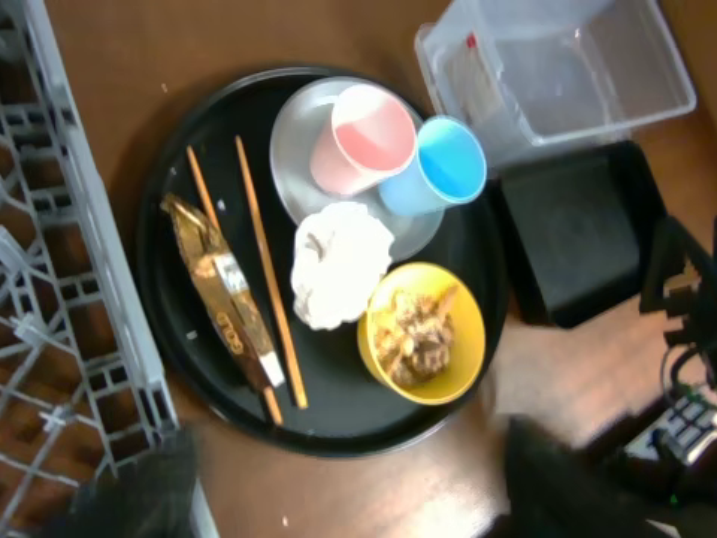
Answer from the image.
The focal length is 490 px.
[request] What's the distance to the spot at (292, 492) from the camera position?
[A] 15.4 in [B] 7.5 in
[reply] [A] 15.4 in
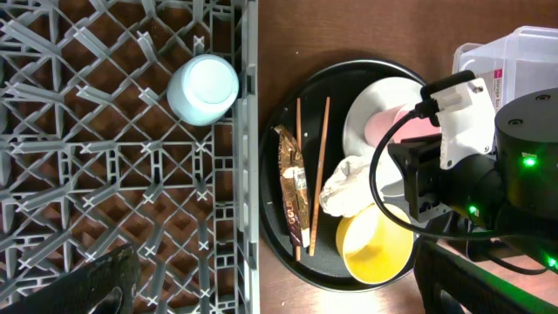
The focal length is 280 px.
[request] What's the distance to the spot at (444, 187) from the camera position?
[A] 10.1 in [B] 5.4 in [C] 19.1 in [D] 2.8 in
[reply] [A] 10.1 in
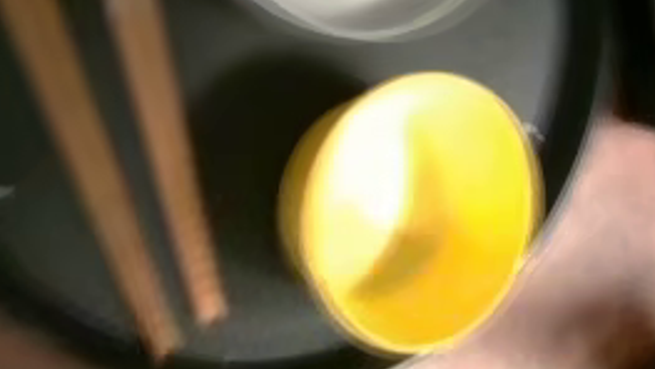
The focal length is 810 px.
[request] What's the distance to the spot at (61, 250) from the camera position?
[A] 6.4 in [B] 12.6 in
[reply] [B] 12.6 in
